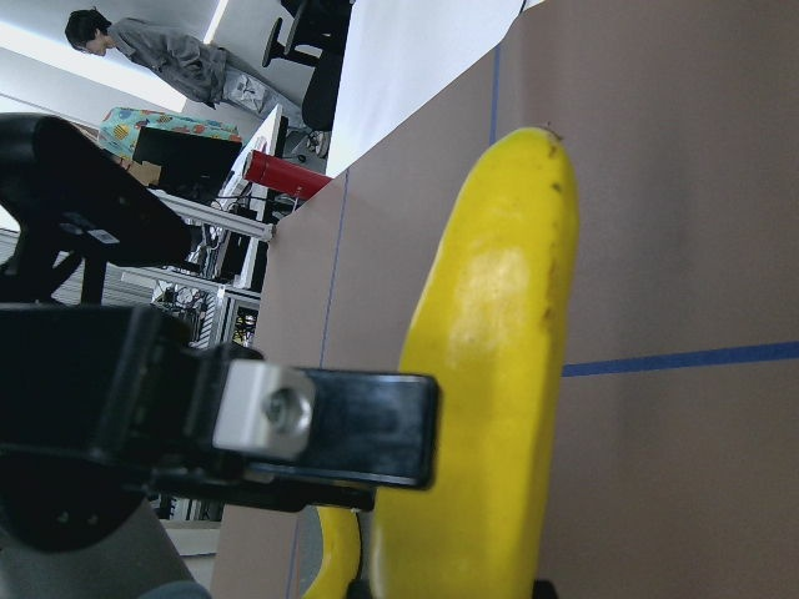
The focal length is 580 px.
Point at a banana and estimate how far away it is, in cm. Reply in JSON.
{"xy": [487, 331], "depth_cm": 14.2}
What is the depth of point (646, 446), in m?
0.400
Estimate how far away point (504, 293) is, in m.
0.144
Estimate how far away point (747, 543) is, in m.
0.331
